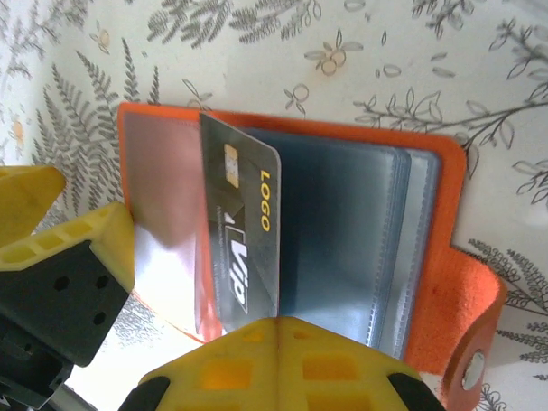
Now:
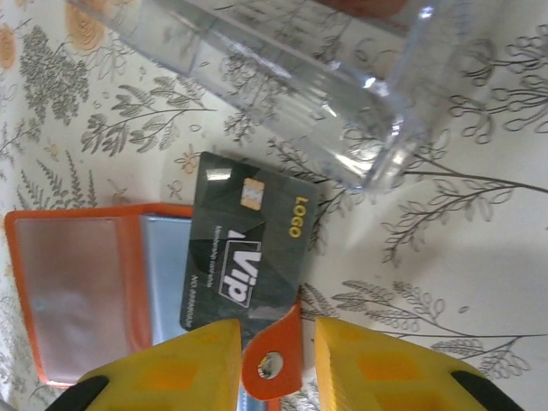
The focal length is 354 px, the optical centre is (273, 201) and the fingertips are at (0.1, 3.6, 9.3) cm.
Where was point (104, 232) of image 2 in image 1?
[192, 141]
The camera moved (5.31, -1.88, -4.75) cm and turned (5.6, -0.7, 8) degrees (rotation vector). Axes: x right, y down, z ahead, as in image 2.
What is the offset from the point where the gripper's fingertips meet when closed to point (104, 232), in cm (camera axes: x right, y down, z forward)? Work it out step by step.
Match in image 1: (192, 141)
Lens distortion: small
With the camera's turn undone = (192, 141) rotated by (-5.6, 0.7, -8) degrees = (192, 187)
Parallax in x = 192 - 104 = 88 px
Pixels from centre = 192 - 273 = -81 px
Depth = (focal length * move right - pixels from centre * move ahead) / parallax = (354 * 5.31 - (-81) * (-4.75)) / 88 = (1879.74 - 384.75) / 88 = 1494.99 / 88 = 17.0 cm
Right of the camera = (x - centre x) * depth / focal length = (104 - 273) * 17.0 / 354 = -8.1 cm
Down from the camera = (y - centre y) * depth / focal length = (232 - 201) * 17.0 / 354 = 1.5 cm
Offset = (right, down, depth) - fingertips = (-8.1, 1.5, 17.0) - (0.1, 3.6, 9.3) = (-8.2, -2.1, 7.7) cm
Would the fingertips close on that exact spot? no
